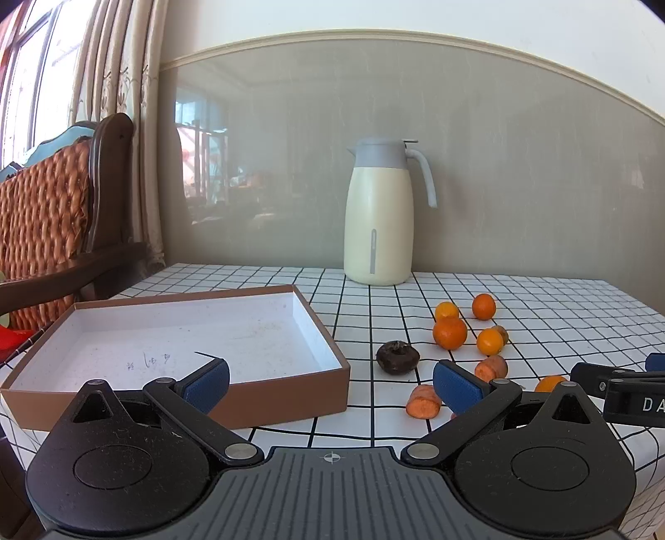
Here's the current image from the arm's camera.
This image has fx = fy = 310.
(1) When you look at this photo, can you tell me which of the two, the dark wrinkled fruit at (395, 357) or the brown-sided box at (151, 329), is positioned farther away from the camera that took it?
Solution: the brown-sided box
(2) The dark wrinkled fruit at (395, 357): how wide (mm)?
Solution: about 38 millimeters
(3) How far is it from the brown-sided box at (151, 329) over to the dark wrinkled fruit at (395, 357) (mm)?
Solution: about 311 millimeters
